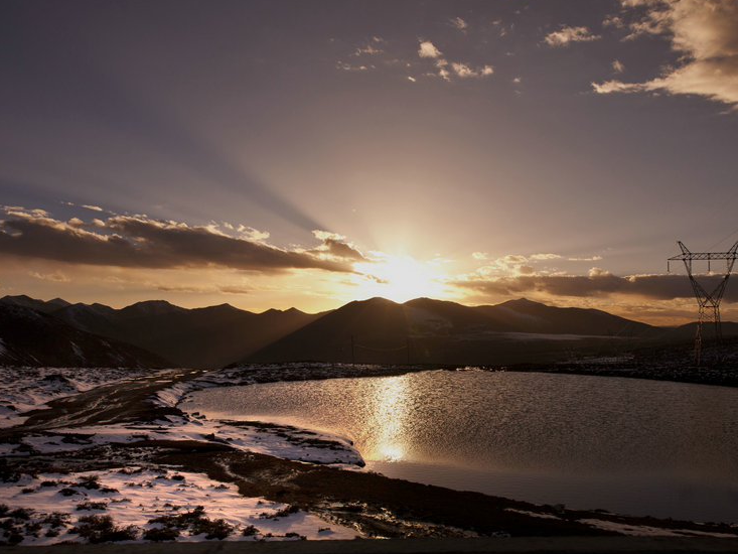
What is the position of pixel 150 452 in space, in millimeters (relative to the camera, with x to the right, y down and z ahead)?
(-14585, 11977, 31262)

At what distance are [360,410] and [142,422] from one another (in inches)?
992

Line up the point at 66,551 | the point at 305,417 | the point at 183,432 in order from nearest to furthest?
the point at 66,551, the point at 183,432, the point at 305,417

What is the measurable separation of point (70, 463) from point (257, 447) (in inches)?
521

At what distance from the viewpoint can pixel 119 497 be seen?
1912cm

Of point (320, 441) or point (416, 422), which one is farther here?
point (416, 422)

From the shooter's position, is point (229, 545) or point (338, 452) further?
point (338, 452)

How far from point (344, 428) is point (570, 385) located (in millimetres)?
47309

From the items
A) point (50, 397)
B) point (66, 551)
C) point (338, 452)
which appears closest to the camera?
point (66, 551)

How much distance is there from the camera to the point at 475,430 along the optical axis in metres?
40.4

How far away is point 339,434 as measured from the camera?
4343 centimetres

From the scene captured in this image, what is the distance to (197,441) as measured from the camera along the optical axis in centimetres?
3653

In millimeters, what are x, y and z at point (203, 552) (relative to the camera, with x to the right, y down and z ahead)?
(-1943, 3307, 5461)

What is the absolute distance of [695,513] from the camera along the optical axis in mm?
19732

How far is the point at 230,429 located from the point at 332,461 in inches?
630

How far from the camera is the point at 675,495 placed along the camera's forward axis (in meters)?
22.3

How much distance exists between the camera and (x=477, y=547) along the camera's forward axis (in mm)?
5319

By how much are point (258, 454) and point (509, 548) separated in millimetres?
30950

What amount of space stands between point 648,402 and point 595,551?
60.0m

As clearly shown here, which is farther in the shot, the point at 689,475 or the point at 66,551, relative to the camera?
the point at 689,475

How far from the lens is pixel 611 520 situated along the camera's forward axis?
59.8 ft

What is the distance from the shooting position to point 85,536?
13521 millimetres

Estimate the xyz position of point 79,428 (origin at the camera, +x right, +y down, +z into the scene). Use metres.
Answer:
(-24.39, 13.01, 39.82)
